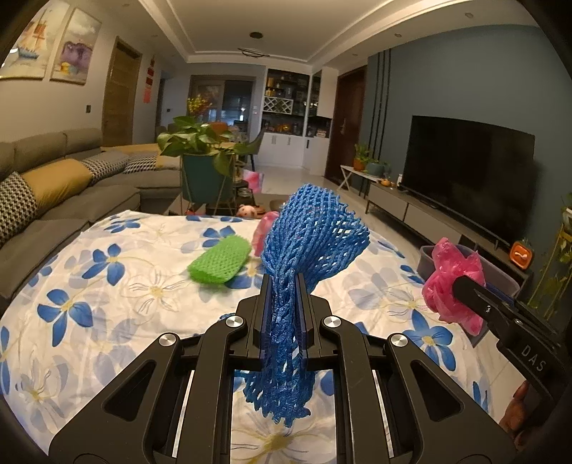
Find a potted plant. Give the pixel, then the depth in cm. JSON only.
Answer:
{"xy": [204, 161], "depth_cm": 54.6}

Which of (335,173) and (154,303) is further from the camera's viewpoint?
(335,173)

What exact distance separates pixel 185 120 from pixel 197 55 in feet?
15.013

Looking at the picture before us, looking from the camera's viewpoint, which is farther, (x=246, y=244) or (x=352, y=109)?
(x=352, y=109)

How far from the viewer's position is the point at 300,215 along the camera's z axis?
0.454ft

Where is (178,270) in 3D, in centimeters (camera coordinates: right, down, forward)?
(-15.5, 6.1, 28.8)

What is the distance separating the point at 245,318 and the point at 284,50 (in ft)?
15.277

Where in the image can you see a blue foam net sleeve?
(311, 236)

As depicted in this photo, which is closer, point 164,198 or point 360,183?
point 164,198

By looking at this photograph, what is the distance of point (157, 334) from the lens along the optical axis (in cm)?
18.7

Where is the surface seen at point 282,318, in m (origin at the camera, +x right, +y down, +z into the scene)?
(-0.001, 0.041, 0.093)

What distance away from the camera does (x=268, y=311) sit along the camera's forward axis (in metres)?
0.085

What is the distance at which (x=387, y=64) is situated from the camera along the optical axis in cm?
213.1

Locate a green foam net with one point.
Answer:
(220, 262)

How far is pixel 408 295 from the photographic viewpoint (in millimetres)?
270

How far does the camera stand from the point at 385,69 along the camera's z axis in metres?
2.191

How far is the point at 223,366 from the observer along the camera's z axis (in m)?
0.054

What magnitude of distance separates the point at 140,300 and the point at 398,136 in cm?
282.7

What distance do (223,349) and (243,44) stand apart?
4.533 meters

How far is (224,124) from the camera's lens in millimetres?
2773

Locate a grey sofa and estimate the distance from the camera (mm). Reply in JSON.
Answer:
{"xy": [107, 203], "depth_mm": 924}

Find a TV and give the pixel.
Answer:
[468, 171]
